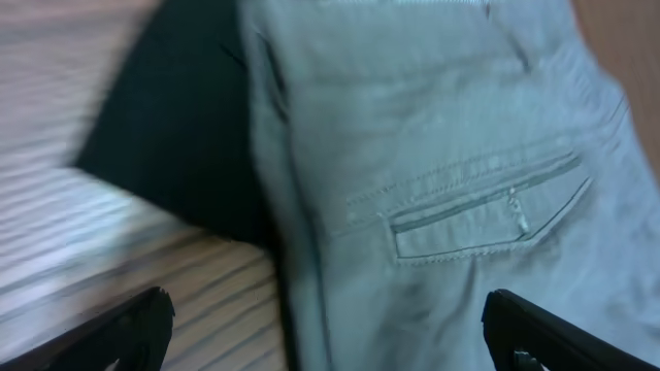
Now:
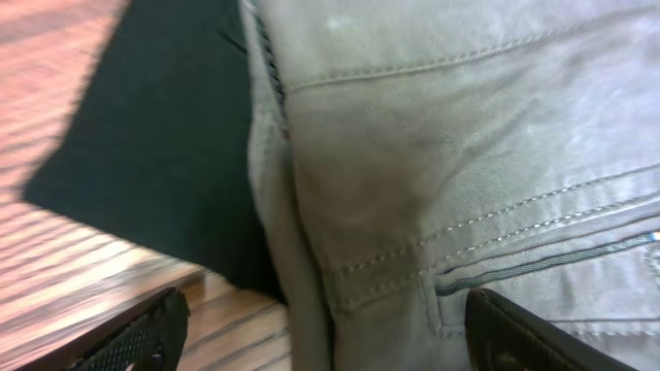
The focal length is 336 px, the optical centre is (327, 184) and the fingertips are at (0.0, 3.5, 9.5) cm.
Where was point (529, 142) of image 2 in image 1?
[440, 129]
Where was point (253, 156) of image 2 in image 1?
[255, 135]
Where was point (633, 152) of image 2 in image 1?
[497, 139]
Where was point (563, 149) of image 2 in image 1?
[459, 136]
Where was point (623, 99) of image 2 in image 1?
[489, 107]
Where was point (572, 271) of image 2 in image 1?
[470, 214]
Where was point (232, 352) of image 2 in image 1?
[231, 296]
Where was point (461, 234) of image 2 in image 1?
[405, 189]
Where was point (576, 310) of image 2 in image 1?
[474, 239]
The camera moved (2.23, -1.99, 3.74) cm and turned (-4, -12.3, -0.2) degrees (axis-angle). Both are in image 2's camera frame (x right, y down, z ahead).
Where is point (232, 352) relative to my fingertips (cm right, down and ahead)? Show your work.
Match in image 1: (231, 296)
Lens distortion: small
Without the rotation = (231, 296) rotated by (4, 12.3, 0.2) degrees = (306, 267)
Disparity in y = 267 - 352 = -85 px
Pixels from centre = 267 - 184 = 83 px
Depth = (focal length * move down - pixels from centre * move ahead) / disparity = (336 * (-1.99) - 83 * 3.74) / (-85) = (-668.64 - 310.42) / (-85) = -979.06 / (-85) = 11.5 cm
Right of the camera = (x - centre x) * depth / focal length = (232 - 327) * 11.5 / 336 = -3.3 cm
Down from the camera = (y - centre y) * depth / focal length = (352 - 184) * 11.5 / 336 = 5.8 cm
From the fingertips = (right, down, depth) - fingertips = (-3.3, 5.8, 11.5) - (0.0, 3.5, 9.5) = (-3.3, 2.3, 2.0) cm
Between the fingers? no
